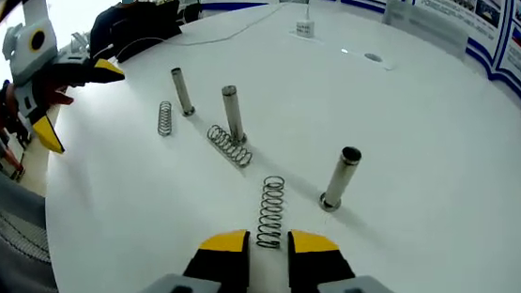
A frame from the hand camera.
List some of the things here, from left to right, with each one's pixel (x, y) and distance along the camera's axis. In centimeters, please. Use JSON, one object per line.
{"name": "laptop", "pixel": [130, 36], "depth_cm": 41.1}
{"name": "metal spring", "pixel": [164, 122], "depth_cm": 21.1}
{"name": "metal cylindrical rod", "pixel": [189, 109], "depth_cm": 21.6}
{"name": "black office chair", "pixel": [191, 13], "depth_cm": 190.1}
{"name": "metal cylindrical rod", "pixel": [230, 98], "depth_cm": 14.7}
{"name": "metal spring", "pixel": [238, 155], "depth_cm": 17.5}
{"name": "metal spring", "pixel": [268, 236], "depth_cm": 12.3}
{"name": "white power adapter", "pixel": [305, 28], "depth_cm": 39.1}
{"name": "metal cylindrical rod", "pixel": [350, 158], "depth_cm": 9.7}

